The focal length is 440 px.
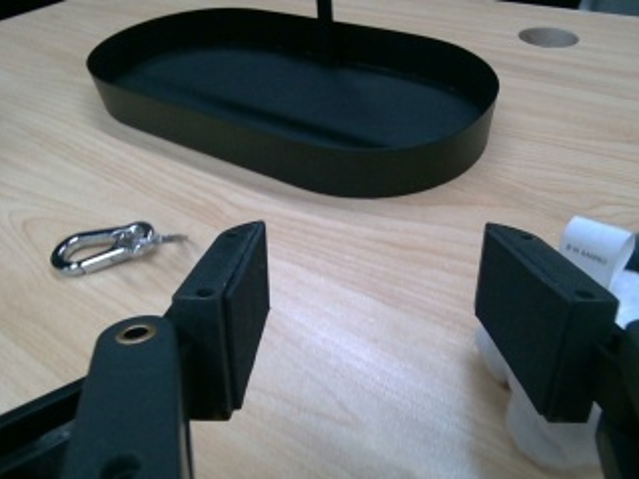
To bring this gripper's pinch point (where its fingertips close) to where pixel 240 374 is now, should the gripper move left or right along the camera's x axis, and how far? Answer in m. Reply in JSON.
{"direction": "left", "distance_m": 0.028}

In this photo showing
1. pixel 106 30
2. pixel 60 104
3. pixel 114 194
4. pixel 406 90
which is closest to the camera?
pixel 114 194

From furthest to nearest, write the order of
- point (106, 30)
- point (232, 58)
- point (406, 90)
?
point (106, 30) → point (232, 58) → point (406, 90)

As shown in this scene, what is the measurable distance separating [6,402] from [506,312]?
17.0 cm

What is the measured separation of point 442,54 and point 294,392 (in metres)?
0.252

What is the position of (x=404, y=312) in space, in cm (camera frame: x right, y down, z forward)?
(3.4, 2.9, 17.3)

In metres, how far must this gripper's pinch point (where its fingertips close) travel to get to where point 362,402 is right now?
0.061

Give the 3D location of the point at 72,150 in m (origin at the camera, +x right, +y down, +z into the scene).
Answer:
(-0.157, -0.057, 0.283)

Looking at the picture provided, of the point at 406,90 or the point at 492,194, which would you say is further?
the point at 406,90

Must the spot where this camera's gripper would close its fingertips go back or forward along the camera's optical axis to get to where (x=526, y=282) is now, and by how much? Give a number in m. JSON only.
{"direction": "back", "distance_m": 0.032}

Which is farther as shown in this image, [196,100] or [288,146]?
[196,100]

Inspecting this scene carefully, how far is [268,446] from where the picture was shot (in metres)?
0.140

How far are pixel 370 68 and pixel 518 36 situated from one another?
0.492 feet

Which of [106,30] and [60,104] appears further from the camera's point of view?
[106,30]

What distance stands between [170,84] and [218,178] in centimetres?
14.0

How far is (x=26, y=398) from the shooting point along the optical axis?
159mm

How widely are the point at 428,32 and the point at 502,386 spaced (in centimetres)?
34.8

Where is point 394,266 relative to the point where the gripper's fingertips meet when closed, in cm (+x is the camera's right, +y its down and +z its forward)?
(1.9, 0.5, 8.0)

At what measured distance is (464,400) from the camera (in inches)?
5.71

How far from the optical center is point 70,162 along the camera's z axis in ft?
0.896

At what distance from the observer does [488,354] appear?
14.8 centimetres

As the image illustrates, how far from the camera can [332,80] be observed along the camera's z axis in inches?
12.84

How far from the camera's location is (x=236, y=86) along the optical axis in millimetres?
330

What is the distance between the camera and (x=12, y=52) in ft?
1.388

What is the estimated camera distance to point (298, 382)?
0.155 m

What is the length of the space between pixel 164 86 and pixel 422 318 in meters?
0.276

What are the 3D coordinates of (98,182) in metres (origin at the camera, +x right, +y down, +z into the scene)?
(-0.127, -0.033, 0.255)
